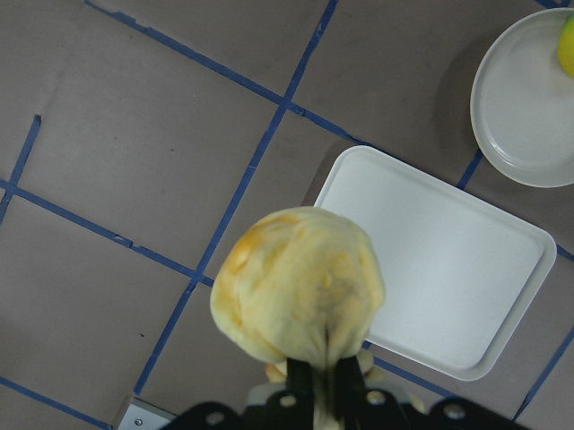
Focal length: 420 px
Operator: Find the distance between point x=289, y=133 and the camera.
Robot: roughly 49.5 cm
Operator: Depth to point x=293, y=379, please.
Robot: roughly 12.8 cm
Operator: what depth is point x=423, y=135 at
Robot: roughly 50.0 cm
Operator: What's the distance from my viewpoint to point x=461, y=319?
Robot: roughly 54.2 cm
Operator: how far is it point x=461, y=319 to point x=353, y=379
Robot: roughly 47.2 cm
Operator: Between point x=353, y=379 and point x=99, y=295, which is nearer the lens?
Robot: point x=353, y=379
